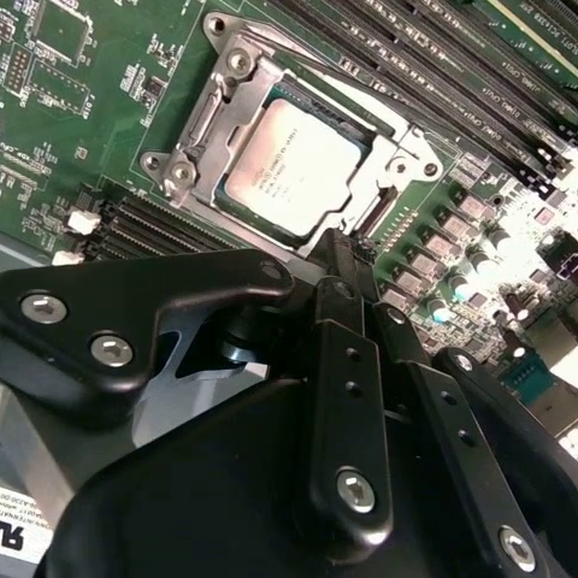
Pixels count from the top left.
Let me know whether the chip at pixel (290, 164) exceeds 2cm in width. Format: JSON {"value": true}
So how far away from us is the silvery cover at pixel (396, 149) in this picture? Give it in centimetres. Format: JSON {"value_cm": 17.8}
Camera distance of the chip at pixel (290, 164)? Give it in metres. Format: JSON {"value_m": 0.179}
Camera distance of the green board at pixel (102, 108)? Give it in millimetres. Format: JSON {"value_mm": 176}
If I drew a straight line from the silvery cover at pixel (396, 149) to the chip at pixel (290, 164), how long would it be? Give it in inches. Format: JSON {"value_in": 1.6}
